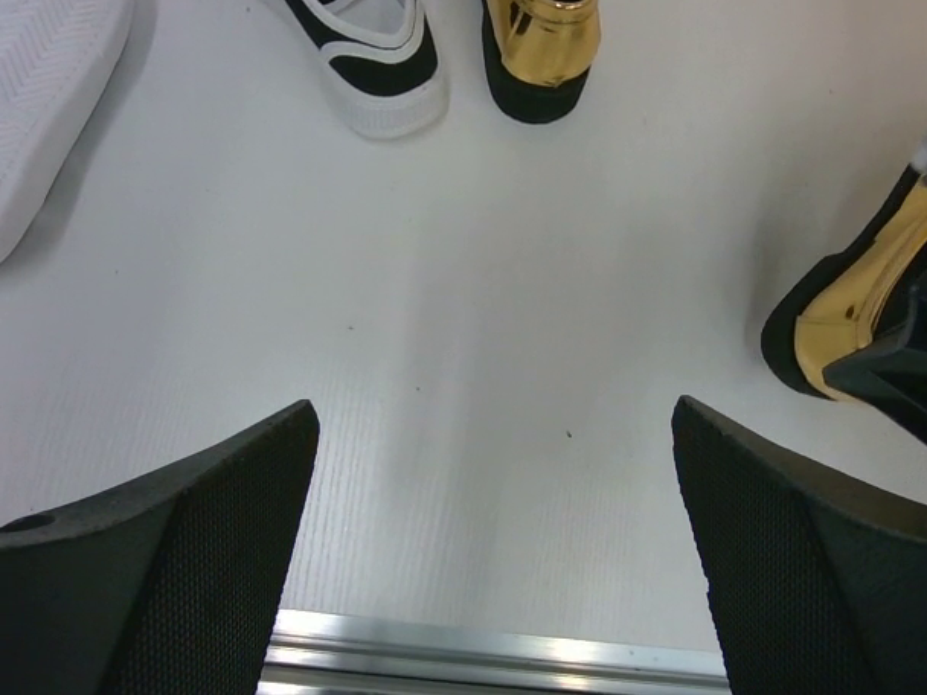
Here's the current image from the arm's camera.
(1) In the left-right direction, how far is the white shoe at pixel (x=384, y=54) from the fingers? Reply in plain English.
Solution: It comes to 63 mm left.
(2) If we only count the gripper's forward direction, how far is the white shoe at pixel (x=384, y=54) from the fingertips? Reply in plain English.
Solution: Approx. 268 mm.
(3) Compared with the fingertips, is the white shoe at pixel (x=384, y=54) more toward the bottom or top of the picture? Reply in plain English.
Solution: The white shoe at pixel (x=384, y=54) is closer to the top edge than the fingertips.
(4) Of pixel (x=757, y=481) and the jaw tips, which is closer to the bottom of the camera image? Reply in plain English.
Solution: Pixel (x=757, y=481) is nearer the bottom of the camera image than the jaw tips.
